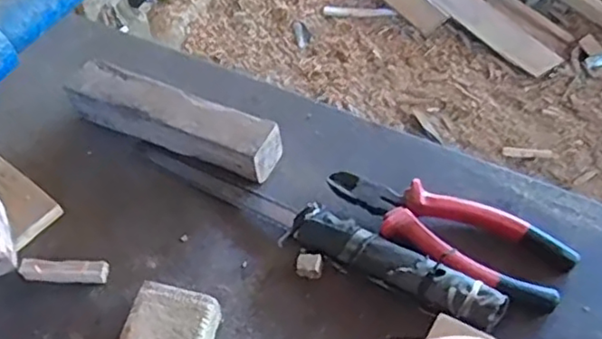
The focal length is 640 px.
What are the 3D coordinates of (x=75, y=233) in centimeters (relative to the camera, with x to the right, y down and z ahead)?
(-17.7, 5.0, 49.9)

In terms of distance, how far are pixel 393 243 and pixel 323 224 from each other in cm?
5.4

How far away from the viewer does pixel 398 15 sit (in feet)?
5.907

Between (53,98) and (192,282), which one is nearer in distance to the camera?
(192,282)

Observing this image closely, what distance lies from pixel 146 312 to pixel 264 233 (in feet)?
0.363

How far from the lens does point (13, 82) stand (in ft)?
1.989

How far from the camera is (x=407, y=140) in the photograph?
540mm

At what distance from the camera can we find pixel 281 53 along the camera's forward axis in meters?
1.783

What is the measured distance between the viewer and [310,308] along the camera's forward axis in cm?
45.6

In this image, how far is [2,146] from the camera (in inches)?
21.71

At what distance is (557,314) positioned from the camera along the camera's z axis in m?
0.436

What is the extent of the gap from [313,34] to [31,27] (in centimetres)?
155.7

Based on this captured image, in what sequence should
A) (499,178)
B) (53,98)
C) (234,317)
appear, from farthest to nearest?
(53,98) > (499,178) > (234,317)

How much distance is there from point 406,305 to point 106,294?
0.715 feet

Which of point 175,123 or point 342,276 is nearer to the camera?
point 342,276

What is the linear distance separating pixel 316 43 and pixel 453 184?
52.27 inches

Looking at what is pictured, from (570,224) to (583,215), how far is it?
13mm

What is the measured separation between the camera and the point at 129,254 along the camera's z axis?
0.488 meters

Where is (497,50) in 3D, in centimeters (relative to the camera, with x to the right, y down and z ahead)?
(52.1, -31.5, 169.1)

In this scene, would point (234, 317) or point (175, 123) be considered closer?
point (234, 317)

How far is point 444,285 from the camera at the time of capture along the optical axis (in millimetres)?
435

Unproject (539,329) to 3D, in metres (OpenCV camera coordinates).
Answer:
(0.162, 0.109, 0.433)

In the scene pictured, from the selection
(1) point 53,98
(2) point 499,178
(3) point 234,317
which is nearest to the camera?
(3) point 234,317
